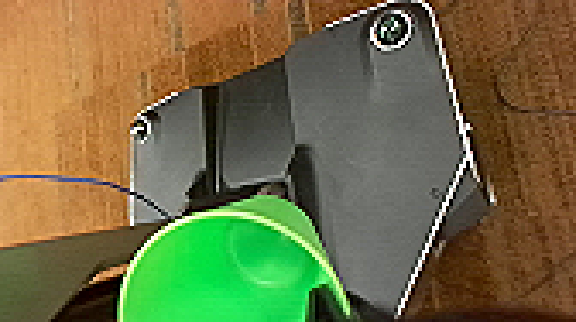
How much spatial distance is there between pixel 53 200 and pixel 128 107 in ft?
1.960

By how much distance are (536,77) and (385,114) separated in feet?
1.250

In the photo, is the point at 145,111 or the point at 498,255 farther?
the point at 145,111

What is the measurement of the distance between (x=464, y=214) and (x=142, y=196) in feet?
1.789

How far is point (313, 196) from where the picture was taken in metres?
0.461

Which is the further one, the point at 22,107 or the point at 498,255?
the point at 22,107

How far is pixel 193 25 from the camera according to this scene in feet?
3.268

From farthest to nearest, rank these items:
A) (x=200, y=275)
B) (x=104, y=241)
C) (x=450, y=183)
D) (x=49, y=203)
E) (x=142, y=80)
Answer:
(x=49, y=203) → (x=142, y=80) → (x=450, y=183) → (x=104, y=241) → (x=200, y=275)

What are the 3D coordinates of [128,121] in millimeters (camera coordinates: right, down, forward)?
(-577, -144, 1128)

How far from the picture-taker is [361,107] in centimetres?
45.2

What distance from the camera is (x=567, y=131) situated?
1.853ft

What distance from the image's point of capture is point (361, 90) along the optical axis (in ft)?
1.491

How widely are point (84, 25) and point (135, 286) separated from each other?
1.539 m

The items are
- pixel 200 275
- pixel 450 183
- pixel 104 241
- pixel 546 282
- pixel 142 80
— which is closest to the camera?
pixel 200 275

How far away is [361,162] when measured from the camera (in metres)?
0.443

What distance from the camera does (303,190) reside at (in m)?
0.469

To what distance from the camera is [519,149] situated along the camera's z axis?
59.4 cm

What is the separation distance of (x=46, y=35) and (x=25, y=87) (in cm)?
27.7

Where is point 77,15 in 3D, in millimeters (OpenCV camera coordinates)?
(-893, -621, 1314)

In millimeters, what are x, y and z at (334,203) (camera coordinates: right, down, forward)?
(68, 62, 449)

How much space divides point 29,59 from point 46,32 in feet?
0.585

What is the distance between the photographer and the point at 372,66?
451mm

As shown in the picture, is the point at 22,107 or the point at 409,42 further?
the point at 22,107
